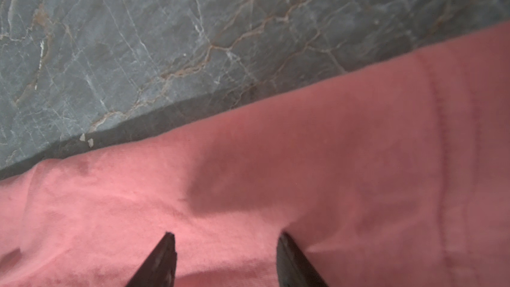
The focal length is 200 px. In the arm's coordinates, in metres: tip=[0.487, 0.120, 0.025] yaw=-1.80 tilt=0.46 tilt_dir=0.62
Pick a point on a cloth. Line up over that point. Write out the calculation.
Cloth: at (378, 161)
Going straight down, the gripper lands at: (229, 233)
Gap right in the picture ≈ 0.059 m
Gap up in the picture ≈ 0.041 m
Picture right, in the arm's axes = (cos(yaw), sin(yaw)) = (cos(-1.80), sin(-1.80)) = (-0.227, -0.974)
Picture up, in the arm's axes = (-sin(yaw), cos(yaw)) = (0.974, -0.227)
Move = gap right · picture right + gap up · picture up = 0.059 · (-0.227, -0.974) + 0.041 · (0.974, -0.227) = (0.027, -0.067) m
Target = tip + move = (0.487, 0.120) + (0.027, -0.067) = (0.514, 0.053) m
Length of the move = √(0.027² + (-0.067)²) = 0.072 m
Lined up before the move (within 0.02 m)? 0.072 ≥ 0.02, so no
